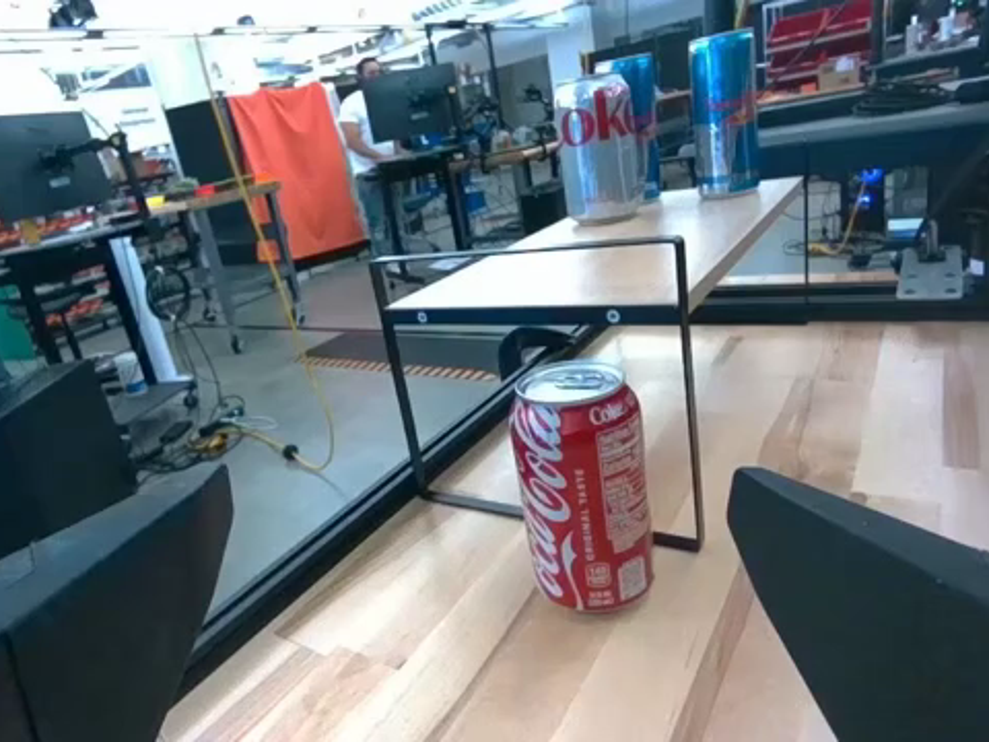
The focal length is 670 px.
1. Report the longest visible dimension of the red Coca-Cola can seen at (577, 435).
12.7 centimetres
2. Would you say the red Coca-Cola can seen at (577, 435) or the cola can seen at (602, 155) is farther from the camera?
the cola can
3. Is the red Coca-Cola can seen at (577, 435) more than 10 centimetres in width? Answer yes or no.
no
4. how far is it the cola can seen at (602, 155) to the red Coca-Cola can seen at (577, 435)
35.0 centimetres
